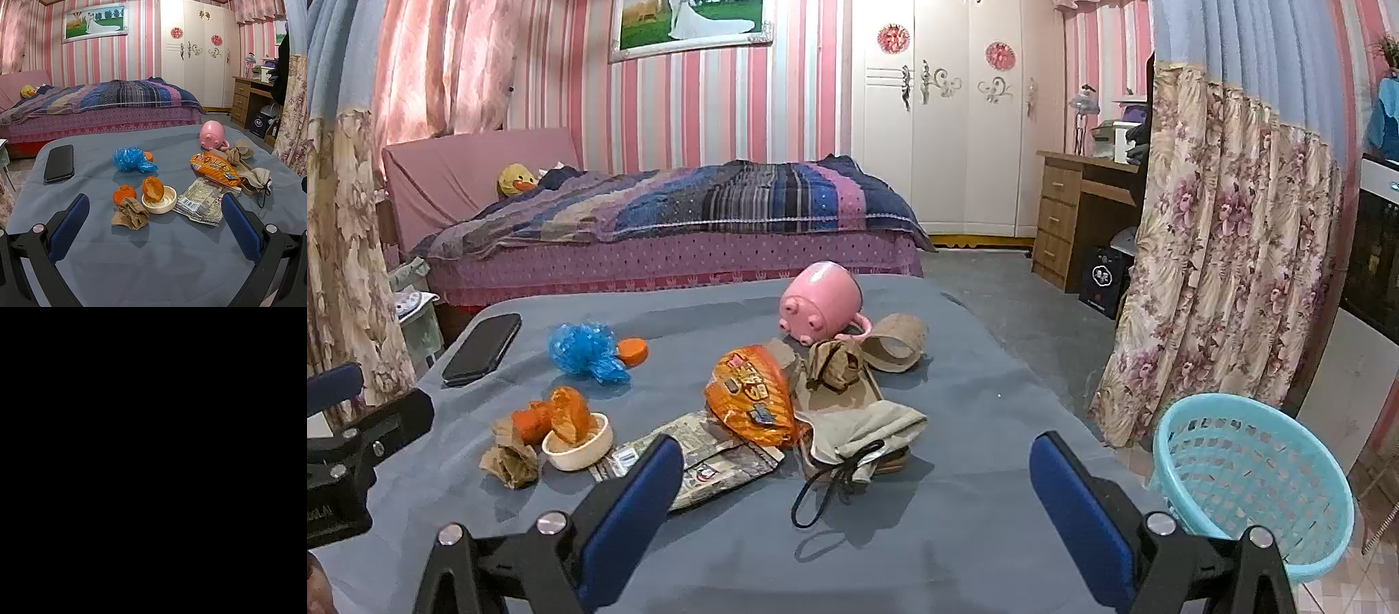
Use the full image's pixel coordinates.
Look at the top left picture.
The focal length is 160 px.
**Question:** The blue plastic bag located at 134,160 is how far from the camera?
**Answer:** ~0.347 m

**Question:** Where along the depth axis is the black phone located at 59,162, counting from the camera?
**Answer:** ~0.373 m

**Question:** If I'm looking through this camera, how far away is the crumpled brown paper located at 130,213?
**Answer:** ~0.234 m

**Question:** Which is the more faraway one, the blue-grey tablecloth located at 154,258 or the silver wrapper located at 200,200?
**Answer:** The silver wrapper

